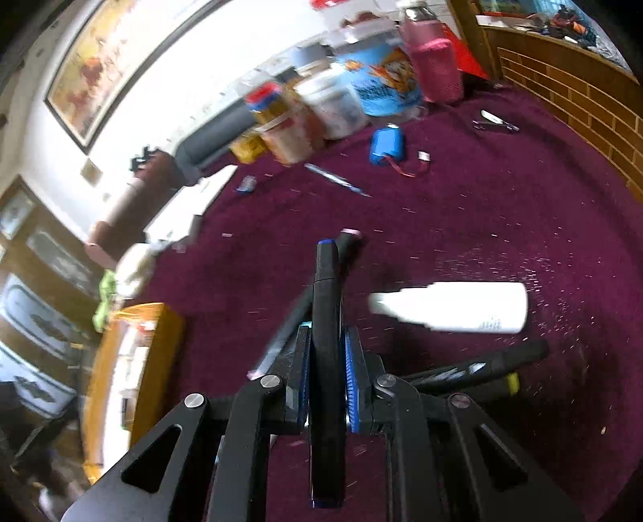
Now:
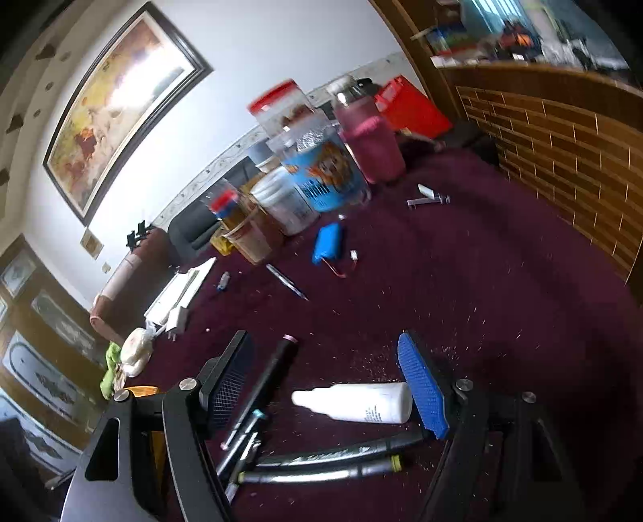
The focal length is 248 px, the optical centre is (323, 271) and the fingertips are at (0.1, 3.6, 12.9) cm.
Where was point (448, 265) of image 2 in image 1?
[528, 183]
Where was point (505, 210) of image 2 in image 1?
[574, 150]
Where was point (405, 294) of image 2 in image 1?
[489, 200]
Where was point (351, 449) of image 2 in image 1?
[460, 369]
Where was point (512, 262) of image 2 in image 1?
[587, 196]
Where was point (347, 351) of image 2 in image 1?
[428, 251]
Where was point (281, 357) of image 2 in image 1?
[343, 256]
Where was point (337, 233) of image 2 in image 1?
[399, 135]
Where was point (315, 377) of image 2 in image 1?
[389, 279]
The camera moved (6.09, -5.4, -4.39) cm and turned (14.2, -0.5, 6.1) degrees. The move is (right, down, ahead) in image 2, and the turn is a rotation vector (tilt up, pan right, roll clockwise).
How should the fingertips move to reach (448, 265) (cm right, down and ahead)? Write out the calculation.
In image 1: (528, 183)
Lens distortion: too large to triangulate
Depth: about 21.8 cm
Right of the camera: about 12.2 cm
Down from the camera: about -0.6 cm
Offset = (right, down, depth) - fingertips = (12.2, -0.6, 21.8) - (0.1, 3.6, 12.9) = (12.1, -4.2, 8.9) cm
Between the fingers? no
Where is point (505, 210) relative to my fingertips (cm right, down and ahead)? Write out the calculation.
In image 1: (574, 150)
Lens distortion: too large to triangulate
Depth: about 20.2 cm
Right of the camera: about 19.1 cm
Down from the camera: about -6.5 cm
Offset = (right, down, depth) - fingertips = (19.1, -6.5, 20.2) - (0.1, 3.6, 12.9) = (19.0, -10.1, 7.3) cm
Between the fingers? no
